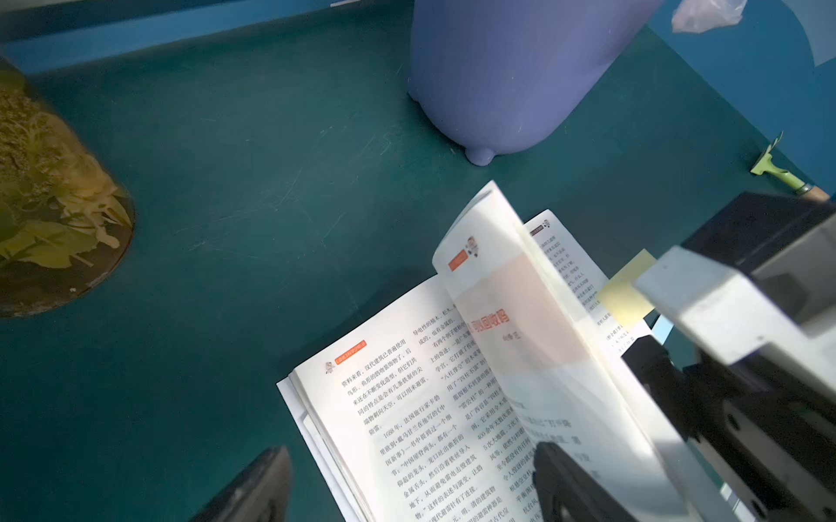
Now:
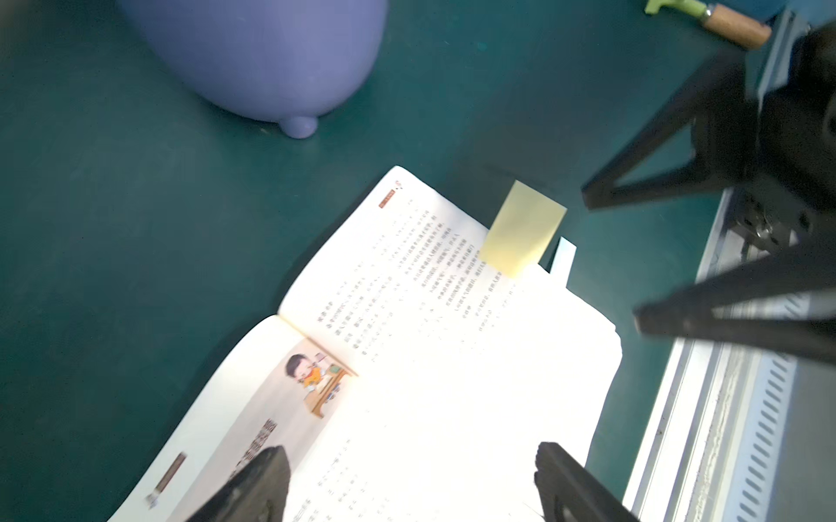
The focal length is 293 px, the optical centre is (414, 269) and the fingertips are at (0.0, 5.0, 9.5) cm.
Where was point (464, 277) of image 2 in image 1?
[581, 306]
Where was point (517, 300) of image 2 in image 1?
[619, 339]
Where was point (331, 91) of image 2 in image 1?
[519, 142]
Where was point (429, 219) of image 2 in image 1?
[563, 256]
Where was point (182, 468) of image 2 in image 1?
[360, 352]
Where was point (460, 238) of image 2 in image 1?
[584, 277]
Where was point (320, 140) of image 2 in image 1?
[489, 172]
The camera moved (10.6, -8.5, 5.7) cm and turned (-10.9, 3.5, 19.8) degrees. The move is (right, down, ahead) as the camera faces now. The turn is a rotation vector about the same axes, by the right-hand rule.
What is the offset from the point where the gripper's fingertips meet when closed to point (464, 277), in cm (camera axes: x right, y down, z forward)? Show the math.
In image 1: (581, 306)
Lens distortion: small
Without the rotation = (581, 306) rotated by (10.9, -3.5, -19.8) degrees = (553, 196)
Shift in x = 553 - 464 = 89 px
Pixels from centre = 553 - 414 = 139 px
Depth = (focal length × move right - pixels from centre × move ahead) / shift = (293 × 10.6 - 139 × 5.7) / 89 = (3105.8 - 792.3) / 89 = 2313.5 / 89 = 26.0 cm
Right of the camera = (x - centre x) × depth / focal length = (464 - 414) × 26.0 / 293 = 4.4 cm
Down from the camera = (y - centre y) × depth / focal length = (277 - 269) × 26.0 / 293 = 0.7 cm
Offset = (right, down, depth) - fingertips = (4.4, 0.7, 26.0) - (0.0, 5.0, 9.5) = (4.4, -4.3, 16.5) cm
Between the fingers? no
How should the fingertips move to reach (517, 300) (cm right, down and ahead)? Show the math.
In image 1: (619, 339)
Lens distortion: small
Without the rotation = (619, 339) rotated by (10.9, -3.5, -19.8) degrees = (594, 215)
Shift in y = 215 - 300 = -85 px
Pixels from centre = 215 - 269 = -54 px
Depth = (focal length × move down - pixels from centre × move ahead) / shift = (293 × (-8.5) - (-54) × 5.7) / (-85) = (-2490.5 - (-307.8)) / (-85) = -2182.7 / (-85) = 25.7 cm
Right of the camera = (x - centre x) × depth / focal length = (517 - 414) × 25.7 / 293 = 9.0 cm
Down from the camera = (y - centre y) × depth / focal length = (300 - 269) × 25.7 / 293 = 2.7 cm
Offset = (right, down, depth) - fingertips = (9.0, 2.7, 25.7) - (0.0, 5.0, 9.5) = (9.0, -2.3, 16.2) cm
Between the fingers? no
